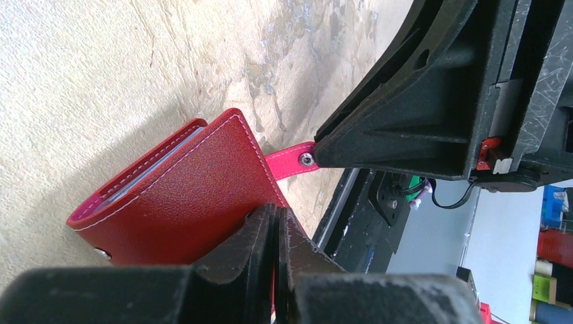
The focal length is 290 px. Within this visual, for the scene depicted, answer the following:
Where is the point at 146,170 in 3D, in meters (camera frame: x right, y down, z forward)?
(-0.061, 0.003, 0.123)

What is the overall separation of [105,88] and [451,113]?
0.16 meters

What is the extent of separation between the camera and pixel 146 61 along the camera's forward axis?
12.7cm

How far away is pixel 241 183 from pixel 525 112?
0.406ft

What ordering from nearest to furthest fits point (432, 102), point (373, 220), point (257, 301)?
point (257, 301) < point (432, 102) < point (373, 220)

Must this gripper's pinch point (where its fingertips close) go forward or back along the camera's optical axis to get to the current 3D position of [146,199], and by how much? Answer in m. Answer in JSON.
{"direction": "back", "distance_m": 0.042}

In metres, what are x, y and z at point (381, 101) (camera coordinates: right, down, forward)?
(0.045, -0.030, 0.143)

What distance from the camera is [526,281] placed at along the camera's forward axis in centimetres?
197.6

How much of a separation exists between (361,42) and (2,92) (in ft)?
0.82

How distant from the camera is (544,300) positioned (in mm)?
1967

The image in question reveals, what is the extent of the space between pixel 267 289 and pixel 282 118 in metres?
0.12

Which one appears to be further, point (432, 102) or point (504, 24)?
point (432, 102)

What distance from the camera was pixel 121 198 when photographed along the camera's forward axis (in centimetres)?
10.1

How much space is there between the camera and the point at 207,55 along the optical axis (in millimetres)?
149

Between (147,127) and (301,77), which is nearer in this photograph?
(147,127)

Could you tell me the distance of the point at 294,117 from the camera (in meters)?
0.20

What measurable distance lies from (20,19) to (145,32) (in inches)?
1.61

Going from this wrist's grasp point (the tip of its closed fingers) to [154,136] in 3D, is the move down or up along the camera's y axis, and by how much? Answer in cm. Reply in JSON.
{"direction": "up", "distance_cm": 3.7}

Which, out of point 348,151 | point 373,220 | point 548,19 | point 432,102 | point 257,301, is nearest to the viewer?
point 257,301

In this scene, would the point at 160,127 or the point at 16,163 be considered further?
the point at 160,127

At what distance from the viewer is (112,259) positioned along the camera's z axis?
0.11m

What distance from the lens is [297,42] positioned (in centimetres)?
20.0

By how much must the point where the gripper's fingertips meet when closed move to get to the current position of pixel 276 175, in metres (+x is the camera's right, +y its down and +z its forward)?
(-0.001, -0.017, 0.033)

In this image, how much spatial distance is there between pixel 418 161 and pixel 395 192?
17.3cm

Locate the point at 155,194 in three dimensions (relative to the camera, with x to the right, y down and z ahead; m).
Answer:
(-0.050, 0.012, 0.108)

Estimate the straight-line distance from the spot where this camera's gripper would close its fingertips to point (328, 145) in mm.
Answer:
49

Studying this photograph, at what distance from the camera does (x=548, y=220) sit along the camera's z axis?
224.4cm
